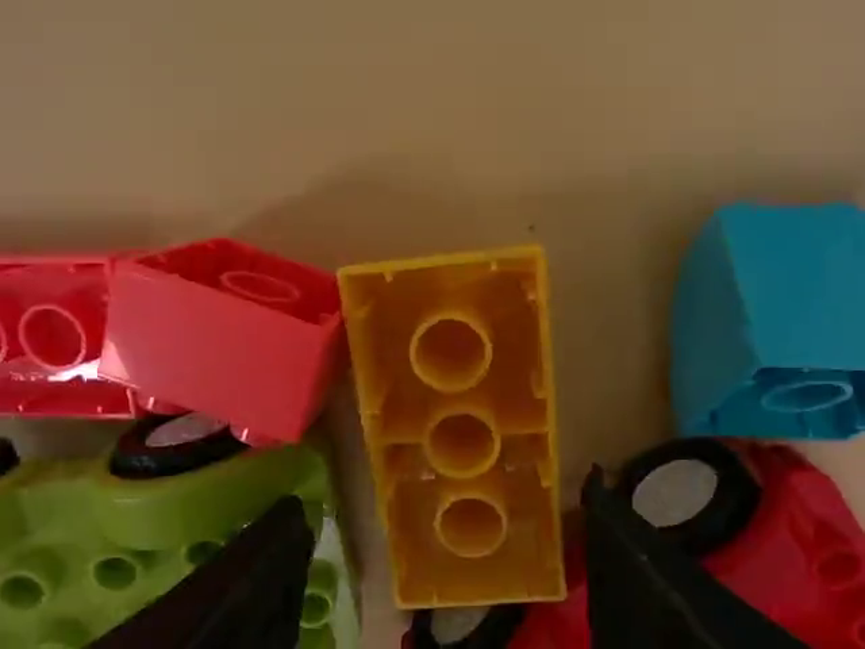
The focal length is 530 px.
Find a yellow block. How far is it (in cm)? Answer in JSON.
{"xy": [466, 431], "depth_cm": 9.4}
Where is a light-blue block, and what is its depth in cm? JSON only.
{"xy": [791, 319], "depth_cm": 7.7}
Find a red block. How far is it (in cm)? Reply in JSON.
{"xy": [225, 338], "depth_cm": 7.7}
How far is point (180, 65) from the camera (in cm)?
9.8
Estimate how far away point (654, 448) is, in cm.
10.9
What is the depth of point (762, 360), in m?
0.075
